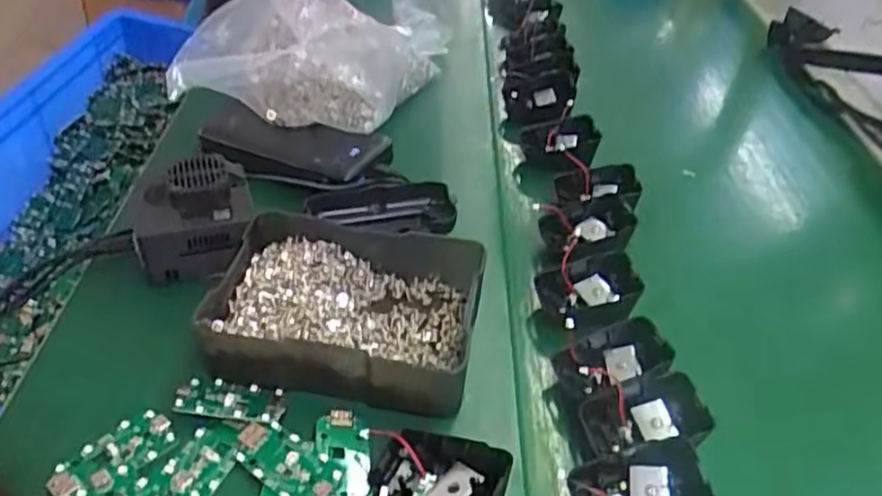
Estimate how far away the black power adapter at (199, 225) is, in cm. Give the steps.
Edges: (198, 154), (197, 278)
Actual size ≈ 8.7 cm
Size in the image = sqrt((198 - 197)^2 + (278 - 154)^2) = 124 px
Focal length ≈ 700 px
Depth = focal length * actual size / size in the image = 700 * 8.7 / 124 = 49.1 cm
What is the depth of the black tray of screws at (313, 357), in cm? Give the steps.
Edges: (201, 300), (470, 348)
Actual size ≈ 17.4 cm
Size in the image = sqrt((470 - 201)^2 + (348 - 300)^2) = 273 px
Depth = focal length * actual size / size in the image = 700 * 17.4 / 273 = 44.6 cm
